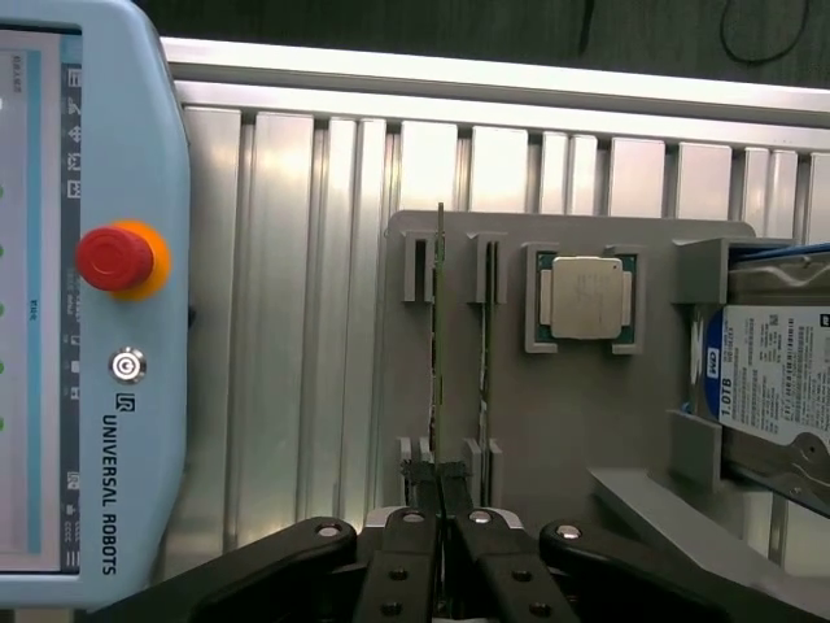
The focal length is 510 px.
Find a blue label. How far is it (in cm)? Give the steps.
Pixel: (713, 343)
Opposite edges: (710, 411), (714, 315)
Span in the image = √((714 - 710)² + (411 - 315)²) = 96 px
True span ≈ 4.9 cm
Depth = focal length · true span / span in the image = 510 · 4.9 / 96 = 26.0 cm
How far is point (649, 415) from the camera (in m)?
0.285
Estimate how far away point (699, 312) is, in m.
0.272
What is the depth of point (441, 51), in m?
1.126
